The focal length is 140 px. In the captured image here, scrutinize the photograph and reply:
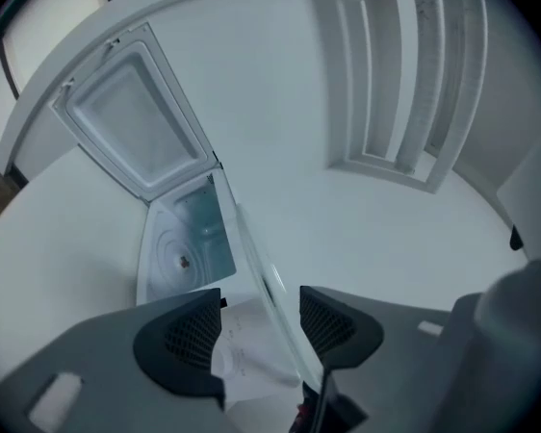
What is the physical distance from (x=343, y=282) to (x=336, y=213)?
1.037 feet

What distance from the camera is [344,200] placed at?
685mm

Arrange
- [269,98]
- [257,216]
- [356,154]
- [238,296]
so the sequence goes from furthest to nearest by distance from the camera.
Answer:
1. [356,154]
2. [257,216]
3. [269,98]
4. [238,296]

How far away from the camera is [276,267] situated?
54.1cm

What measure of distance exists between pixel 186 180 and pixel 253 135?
0.361 m

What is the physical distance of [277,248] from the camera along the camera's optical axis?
593 millimetres

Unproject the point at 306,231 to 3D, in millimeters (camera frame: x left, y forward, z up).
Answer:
(-157, 618, -64)

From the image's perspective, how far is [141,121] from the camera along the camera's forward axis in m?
0.193

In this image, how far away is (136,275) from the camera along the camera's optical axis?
0.689 feet

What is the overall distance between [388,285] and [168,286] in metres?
0.666

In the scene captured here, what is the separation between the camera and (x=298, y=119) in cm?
58.3

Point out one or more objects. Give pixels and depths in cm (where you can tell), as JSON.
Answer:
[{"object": "glass turntable plate", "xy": [266, 273]}, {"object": "small hub", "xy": [184, 261], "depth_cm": 34.5}]

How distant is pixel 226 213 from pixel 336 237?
0.489 m

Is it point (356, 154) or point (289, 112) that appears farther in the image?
point (356, 154)

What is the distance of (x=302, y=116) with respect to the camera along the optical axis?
58.1cm

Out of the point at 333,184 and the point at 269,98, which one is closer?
the point at 269,98

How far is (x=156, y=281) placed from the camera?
0.716 ft

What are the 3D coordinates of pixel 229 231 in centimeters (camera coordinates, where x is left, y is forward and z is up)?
(6.4, 22.1, -2.3)
